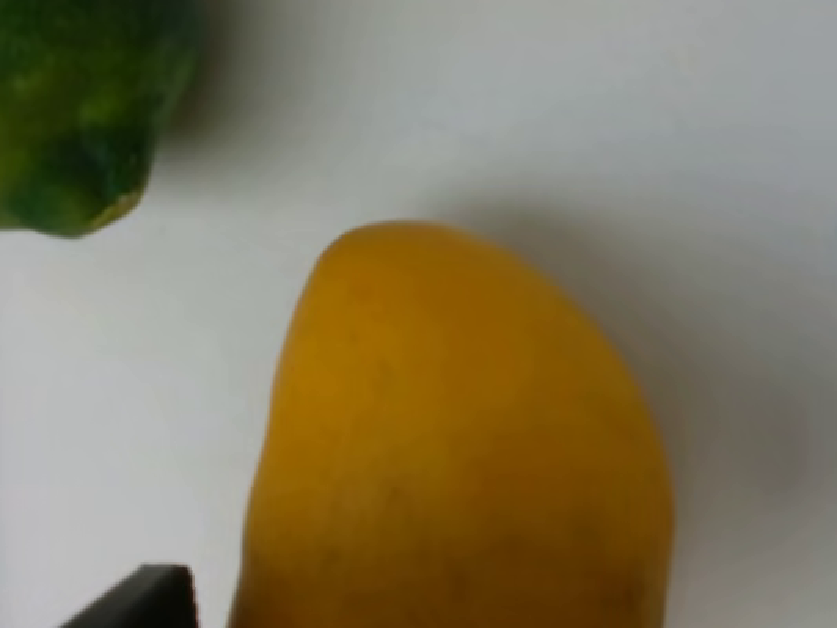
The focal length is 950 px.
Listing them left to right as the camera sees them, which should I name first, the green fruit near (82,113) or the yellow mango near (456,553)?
The green fruit.

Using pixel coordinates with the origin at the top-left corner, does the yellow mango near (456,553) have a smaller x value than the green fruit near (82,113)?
No.

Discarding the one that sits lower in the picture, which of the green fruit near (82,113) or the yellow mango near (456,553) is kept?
The green fruit.

